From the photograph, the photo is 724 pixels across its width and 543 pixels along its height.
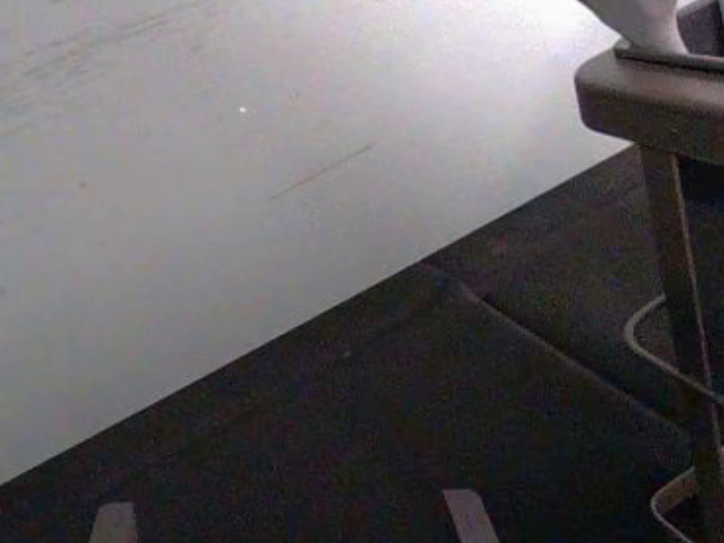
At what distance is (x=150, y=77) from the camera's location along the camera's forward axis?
0.637m

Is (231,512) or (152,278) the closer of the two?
(231,512)

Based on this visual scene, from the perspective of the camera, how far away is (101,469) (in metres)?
0.381

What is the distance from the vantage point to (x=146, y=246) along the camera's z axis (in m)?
0.689

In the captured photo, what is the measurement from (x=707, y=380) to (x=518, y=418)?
0.129 m

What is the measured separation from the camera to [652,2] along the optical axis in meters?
0.170

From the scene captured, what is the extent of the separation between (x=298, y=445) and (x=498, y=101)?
540mm

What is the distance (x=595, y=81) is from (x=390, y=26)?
0.567 metres

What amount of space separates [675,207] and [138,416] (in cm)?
30.4

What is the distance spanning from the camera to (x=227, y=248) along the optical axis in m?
0.726

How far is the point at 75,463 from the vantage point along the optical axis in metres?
0.392

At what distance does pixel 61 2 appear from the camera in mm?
584

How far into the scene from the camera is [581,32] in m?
0.817

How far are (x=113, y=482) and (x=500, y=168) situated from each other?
0.573 m

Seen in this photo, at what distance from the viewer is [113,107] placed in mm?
632

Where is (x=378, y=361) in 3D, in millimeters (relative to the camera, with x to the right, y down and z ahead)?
(7, 44, 390)

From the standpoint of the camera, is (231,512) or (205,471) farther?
(205,471)

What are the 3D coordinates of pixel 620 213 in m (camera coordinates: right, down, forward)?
(0.139, -0.032, 0.442)

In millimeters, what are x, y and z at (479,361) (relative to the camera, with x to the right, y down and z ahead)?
(52, 41, 370)

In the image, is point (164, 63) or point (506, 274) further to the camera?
point (164, 63)

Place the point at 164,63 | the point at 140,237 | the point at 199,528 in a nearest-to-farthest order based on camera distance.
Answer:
the point at 199,528 < the point at 164,63 < the point at 140,237

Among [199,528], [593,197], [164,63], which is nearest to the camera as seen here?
[199,528]

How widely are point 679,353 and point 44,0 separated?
54.6 cm
